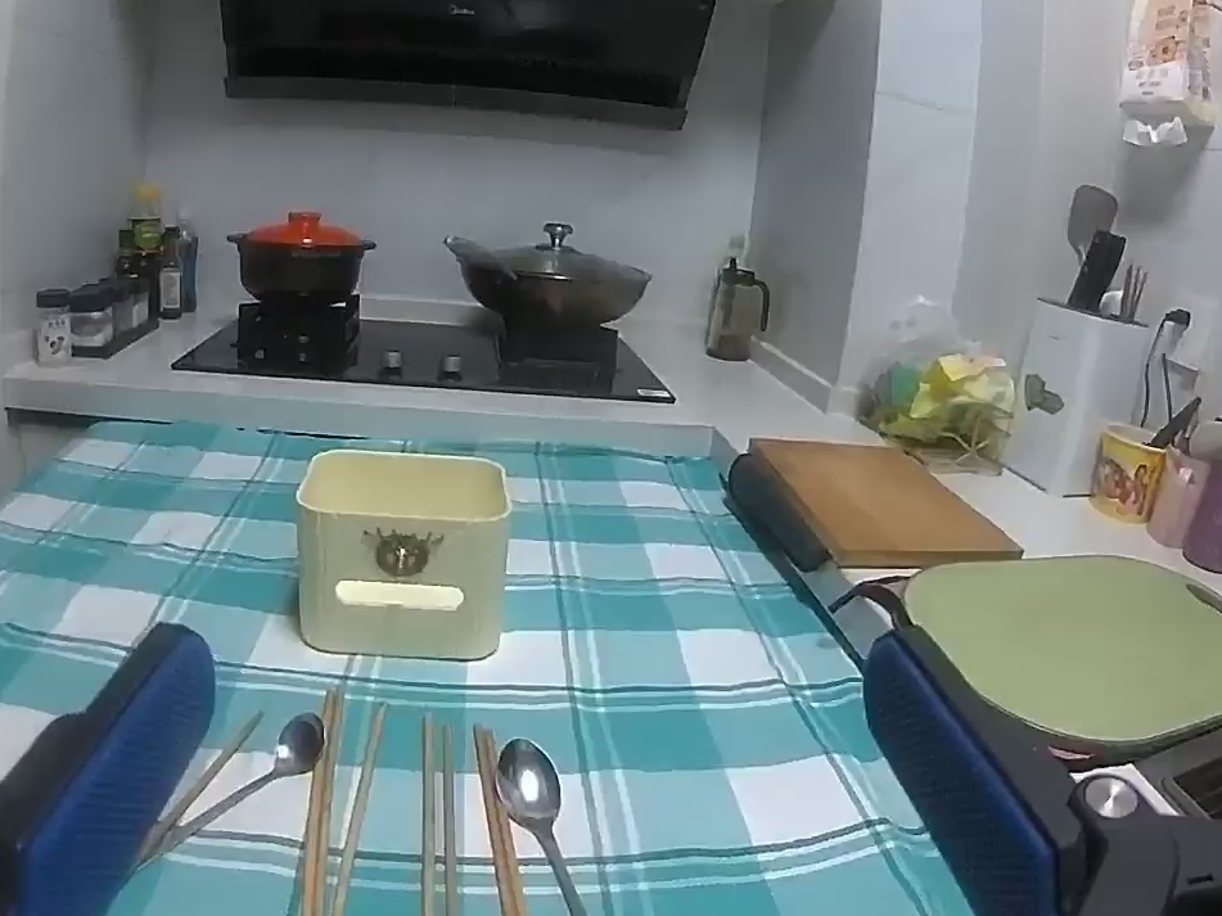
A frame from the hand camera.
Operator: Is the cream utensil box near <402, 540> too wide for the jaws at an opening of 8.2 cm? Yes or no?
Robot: Yes.
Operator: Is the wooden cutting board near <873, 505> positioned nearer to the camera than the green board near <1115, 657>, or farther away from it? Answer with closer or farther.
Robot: Farther.
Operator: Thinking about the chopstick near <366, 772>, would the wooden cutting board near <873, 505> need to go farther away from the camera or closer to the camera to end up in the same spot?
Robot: Closer.
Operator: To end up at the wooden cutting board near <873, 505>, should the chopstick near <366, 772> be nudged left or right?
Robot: Right.
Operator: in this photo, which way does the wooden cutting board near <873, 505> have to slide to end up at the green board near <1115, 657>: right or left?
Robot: Right.
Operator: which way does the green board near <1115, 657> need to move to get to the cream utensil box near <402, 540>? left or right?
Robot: Left.
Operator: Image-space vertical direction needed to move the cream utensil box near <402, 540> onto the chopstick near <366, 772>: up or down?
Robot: Down.
